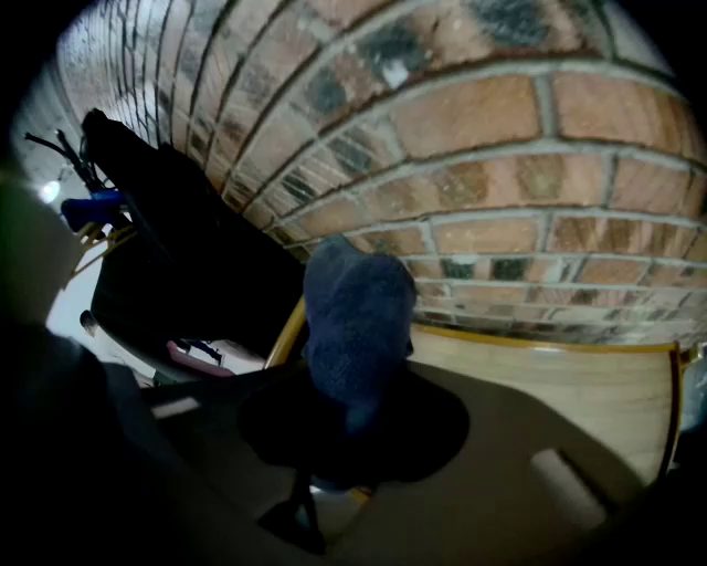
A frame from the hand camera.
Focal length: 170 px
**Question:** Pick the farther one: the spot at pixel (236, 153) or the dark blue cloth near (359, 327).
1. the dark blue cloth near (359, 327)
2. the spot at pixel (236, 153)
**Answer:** 2. the spot at pixel (236, 153)

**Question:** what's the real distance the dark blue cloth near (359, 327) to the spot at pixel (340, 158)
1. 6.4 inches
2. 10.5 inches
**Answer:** 1. 6.4 inches

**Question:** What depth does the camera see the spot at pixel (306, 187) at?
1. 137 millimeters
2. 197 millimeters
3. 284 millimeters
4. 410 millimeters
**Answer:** 2. 197 millimeters

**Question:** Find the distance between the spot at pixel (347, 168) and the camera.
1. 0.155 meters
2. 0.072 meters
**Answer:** 1. 0.155 meters

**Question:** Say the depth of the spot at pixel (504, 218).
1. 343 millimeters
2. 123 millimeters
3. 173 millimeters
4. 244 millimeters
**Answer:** 2. 123 millimeters

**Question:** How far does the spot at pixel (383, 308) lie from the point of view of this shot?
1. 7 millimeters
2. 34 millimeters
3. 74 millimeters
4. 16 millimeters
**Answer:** 3. 74 millimeters

